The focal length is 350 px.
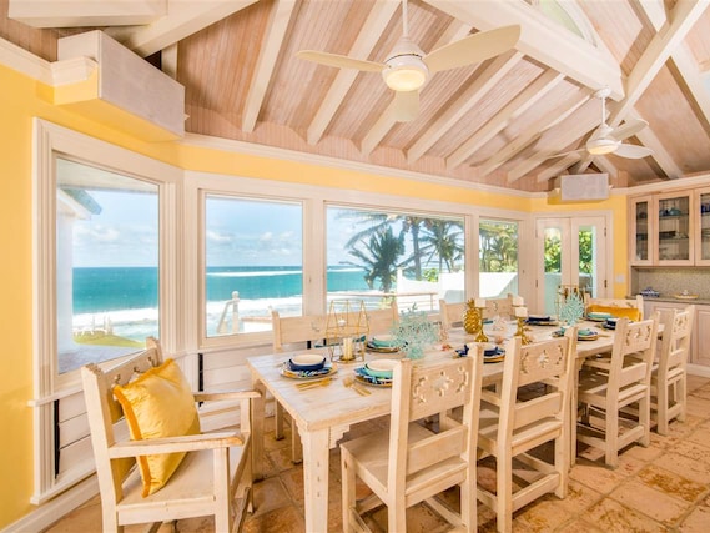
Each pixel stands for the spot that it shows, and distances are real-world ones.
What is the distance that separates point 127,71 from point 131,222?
100 centimetres

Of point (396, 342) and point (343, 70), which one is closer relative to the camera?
point (396, 342)

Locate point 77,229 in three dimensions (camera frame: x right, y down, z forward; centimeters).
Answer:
(-175, -24, 222)

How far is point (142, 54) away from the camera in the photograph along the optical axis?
7.25 feet

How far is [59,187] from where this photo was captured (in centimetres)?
207

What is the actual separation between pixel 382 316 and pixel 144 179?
2.06 m

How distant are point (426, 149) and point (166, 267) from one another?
2821 millimetres

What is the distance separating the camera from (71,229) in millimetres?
2181

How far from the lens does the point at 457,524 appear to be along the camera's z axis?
162 cm

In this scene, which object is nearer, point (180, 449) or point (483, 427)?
point (180, 449)

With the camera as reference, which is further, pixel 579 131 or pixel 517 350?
pixel 579 131

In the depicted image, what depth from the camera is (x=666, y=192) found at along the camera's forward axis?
441cm

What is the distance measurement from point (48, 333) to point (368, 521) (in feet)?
6.50

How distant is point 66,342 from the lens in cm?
213

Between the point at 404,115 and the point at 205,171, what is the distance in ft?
5.58

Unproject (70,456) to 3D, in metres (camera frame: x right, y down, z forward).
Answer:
(-1.65, 1.10, 2.04)

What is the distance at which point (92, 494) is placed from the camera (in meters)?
2.10

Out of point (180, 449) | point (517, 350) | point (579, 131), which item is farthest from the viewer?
point (579, 131)

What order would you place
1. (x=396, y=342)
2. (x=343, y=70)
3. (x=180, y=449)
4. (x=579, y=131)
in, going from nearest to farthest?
(x=180, y=449) → (x=396, y=342) → (x=343, y=70) → (x=579, y=131)

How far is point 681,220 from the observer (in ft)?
14.2

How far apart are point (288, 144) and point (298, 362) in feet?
7.36

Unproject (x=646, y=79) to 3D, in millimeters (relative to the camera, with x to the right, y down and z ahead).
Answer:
(2638, -1688, 3099)

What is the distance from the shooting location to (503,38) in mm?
1639
